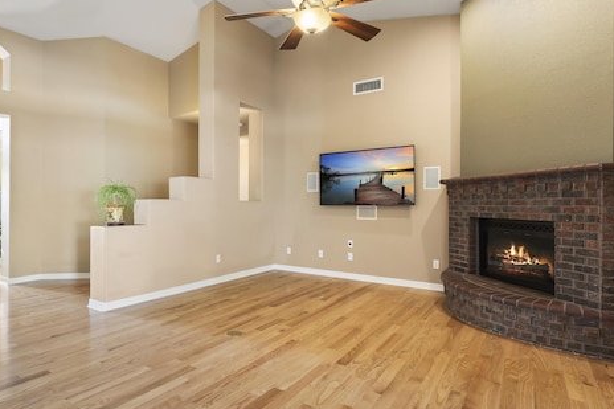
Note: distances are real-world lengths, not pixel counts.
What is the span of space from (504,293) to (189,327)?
9.89ft

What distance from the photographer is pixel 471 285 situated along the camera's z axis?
3835 mm

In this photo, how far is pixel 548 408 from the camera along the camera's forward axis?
2210 mm

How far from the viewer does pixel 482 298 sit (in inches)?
140

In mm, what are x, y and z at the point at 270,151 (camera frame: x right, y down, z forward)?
(-673, -928, 6170)

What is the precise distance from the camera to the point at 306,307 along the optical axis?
4083mm

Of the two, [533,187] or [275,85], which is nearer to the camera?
[533,187]

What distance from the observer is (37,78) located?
5086 mm

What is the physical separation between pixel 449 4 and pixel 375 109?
1.56 m

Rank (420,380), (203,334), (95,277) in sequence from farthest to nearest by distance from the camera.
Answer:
(95,277) > (203,334) > (420,380)

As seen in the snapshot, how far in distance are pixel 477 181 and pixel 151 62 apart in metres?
5.68

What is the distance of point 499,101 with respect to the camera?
4.25 m

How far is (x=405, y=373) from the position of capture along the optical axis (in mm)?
2564

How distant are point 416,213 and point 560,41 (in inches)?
95.8

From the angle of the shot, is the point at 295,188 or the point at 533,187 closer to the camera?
the point at 533,187

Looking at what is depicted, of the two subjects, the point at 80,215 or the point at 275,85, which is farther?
the point at 275,85

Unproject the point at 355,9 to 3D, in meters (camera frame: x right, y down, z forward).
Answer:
(0.66, -2.79, 5.20)

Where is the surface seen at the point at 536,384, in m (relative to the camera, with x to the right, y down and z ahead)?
(1.50, 1.19, 2.50)

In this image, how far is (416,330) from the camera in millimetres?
3480

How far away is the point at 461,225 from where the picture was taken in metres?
4.53

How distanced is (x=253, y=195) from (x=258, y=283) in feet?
5.47

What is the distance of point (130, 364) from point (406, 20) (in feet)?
17.9

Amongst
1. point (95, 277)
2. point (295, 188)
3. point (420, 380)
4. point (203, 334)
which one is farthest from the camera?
point (295, 188)
